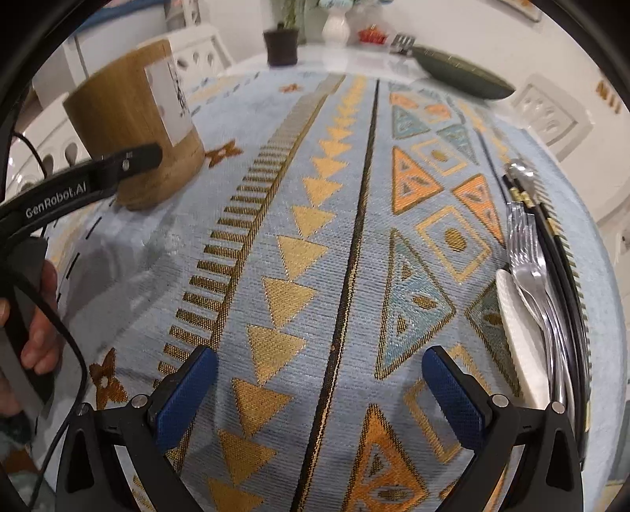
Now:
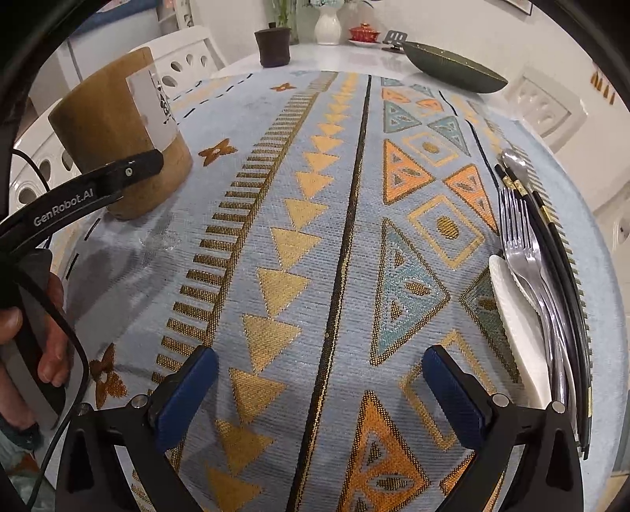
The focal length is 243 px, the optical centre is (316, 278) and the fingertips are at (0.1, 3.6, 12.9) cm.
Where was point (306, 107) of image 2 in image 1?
[315, 109]
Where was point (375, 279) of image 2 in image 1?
[382, 292]
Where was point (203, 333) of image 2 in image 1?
[207, 342]
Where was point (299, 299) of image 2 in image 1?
[305, 311]
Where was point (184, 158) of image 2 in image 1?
[198, 152]
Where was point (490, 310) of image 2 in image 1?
[494, 324]
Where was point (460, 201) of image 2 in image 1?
[468, 212]
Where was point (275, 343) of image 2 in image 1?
[279, 355]
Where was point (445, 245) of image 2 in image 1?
[452, 258]
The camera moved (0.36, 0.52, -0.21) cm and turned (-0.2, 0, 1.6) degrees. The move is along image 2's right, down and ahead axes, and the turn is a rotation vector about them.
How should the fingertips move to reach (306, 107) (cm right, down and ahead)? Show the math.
Match in image 1: (315, 109)
Lens distortion: too large to triangulate
Depth ≈ 22.4 cm
Right of the camera ≈ -1.1 cm
Down from the camera ≈ -19.3 cm
From the fingertips = (right, down, depth) − fingertips = (-1.1, -19.3, 22.4) − (0.1, 3.6, 12.9) = (-1.2, -22.9, 9.5) cm
Is that point where the fingertips would close? no
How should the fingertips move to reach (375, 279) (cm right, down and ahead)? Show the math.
Match in image 1: (382, 292)
Lens distortion: small
Corrected for the turn = (382, 292) rotated by (0.2, 0, -1.6) degrees = (382, 289)
Shift in y = 289 − 279 = 10 px
Pixels from centre = 289 − 278 = 11 px
Depth = (focal length × move down − pixels from centre × move ahead) ÷ shift = (243 × 0.52 − 11 × (-0.21)) ÷ 10 = (126.36 − (-2.31)) ÷ 10 = 128.67 ÷ 10 = 12.9 cm
Right of the camera = (x − centre x) × depth ÷ focal length = (375 − 316) × 12.9 ÷ 243 = 3.1 cm
Down from the camera = (y − centre y) × depth ÷ focal length = (279 − 278) × 12.9 ÷ 243 = 0.1 cm
From the fingertips = (right, down, depth) − fingertips = (3.1, 0.1, 12.9) − (0.1, 3.6, 12.9) = (3.0, -3.5, 0.0) cm
Is that point where the fingertips would close? no
